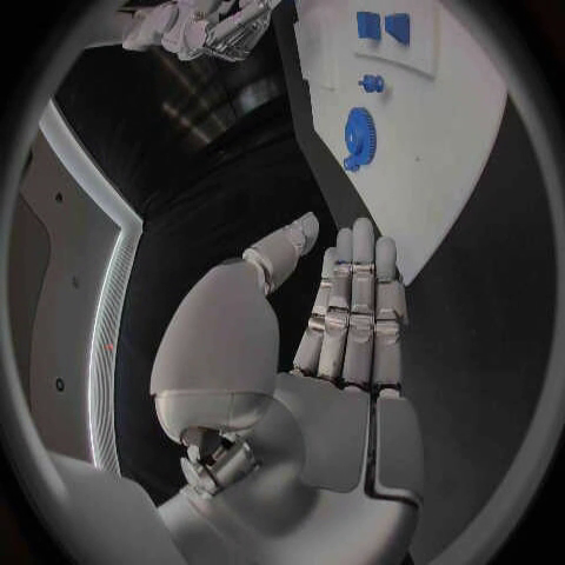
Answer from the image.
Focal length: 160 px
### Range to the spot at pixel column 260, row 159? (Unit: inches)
48.1 inches

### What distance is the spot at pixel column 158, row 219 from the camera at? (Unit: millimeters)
1428 millimeters

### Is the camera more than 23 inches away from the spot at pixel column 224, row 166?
Yes

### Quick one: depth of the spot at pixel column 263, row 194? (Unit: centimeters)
107.0 centimeters

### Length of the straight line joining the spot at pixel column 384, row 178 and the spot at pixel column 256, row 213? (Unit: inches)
38.1 inches

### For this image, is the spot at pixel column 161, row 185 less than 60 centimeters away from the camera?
No

